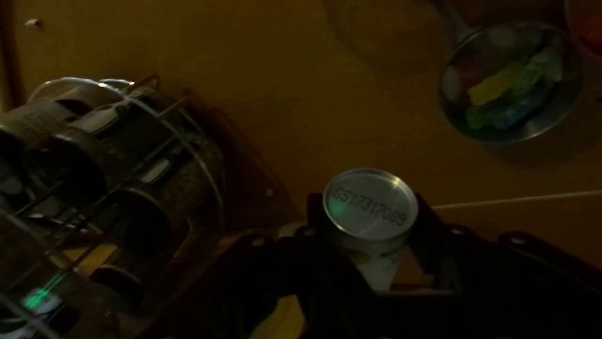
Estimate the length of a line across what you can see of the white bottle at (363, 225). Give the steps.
Actual span ≈ 3.5 cm
Edge pixels: (324, 211), (406, 240)
Span in the image = √((406 − 324)² + (240 − 211)²) = 87 px
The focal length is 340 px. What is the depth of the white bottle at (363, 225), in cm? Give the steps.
Depth = focal length × actual span ÷ span in the image = 340 × 3.5 ÷ 87 = 13.7 cm
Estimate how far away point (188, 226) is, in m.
0.324
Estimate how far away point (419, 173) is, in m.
0.238
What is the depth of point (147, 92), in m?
0.235
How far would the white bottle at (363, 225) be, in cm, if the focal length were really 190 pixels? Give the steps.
Depth = focal length × actual span ÷ span in the image = 190 × 3.5 ÷ 87 = 7.6 cm
